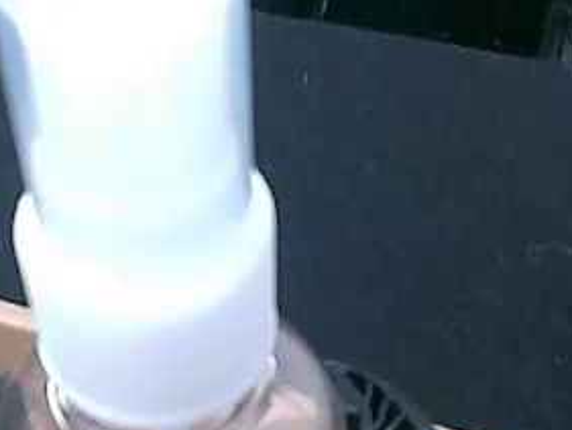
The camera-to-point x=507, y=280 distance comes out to 25.6 centimetres.
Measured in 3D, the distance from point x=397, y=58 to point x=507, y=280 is 10.2 centimetres.
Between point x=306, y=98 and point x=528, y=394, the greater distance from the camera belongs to point x=306, y=98.
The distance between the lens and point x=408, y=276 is 25.2 centimetres.
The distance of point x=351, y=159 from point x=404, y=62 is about 5.8 centimetres.
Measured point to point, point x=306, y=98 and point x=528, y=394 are 12.2 centimetres apart.
